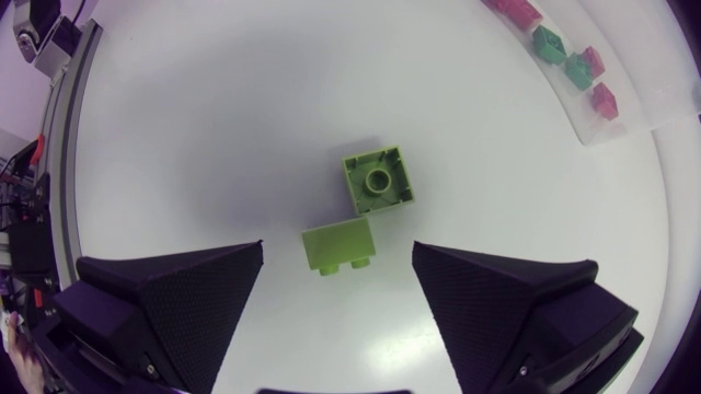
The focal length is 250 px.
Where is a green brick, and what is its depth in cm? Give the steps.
Position in the image: (374, 169)
Endpoints: (348, 187), (406, 173)
Size in the image = sqrt((406 - 348)^2 + (187 - 173)^2) = 60 px
True size ≈ 3.2 cm
Depth = focal length * true size / size in the image = 250 * 3.2 / 60 = 13.3 cm
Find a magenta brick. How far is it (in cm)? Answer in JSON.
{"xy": [521, 14], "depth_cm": 14.7}
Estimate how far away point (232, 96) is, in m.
0.16
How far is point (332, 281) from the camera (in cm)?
13.9
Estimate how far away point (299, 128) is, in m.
0.16
